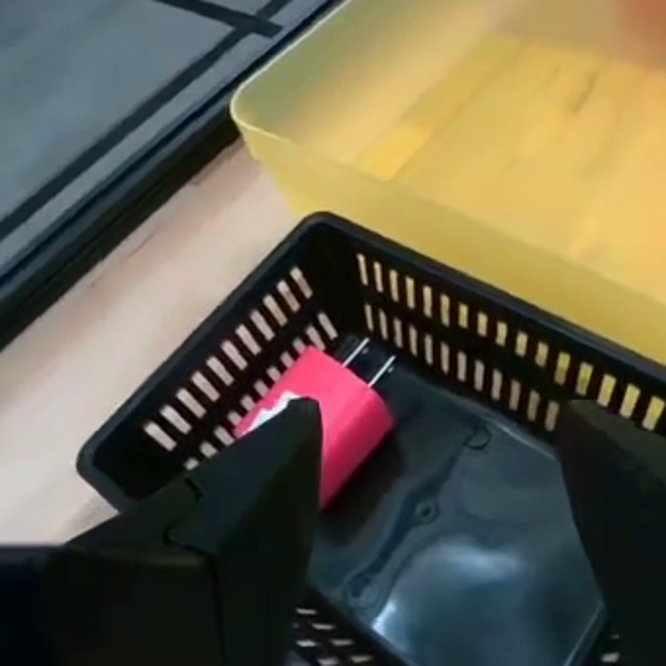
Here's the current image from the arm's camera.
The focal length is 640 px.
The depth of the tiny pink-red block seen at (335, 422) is nineteen centimetres.
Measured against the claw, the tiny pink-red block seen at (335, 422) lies left.
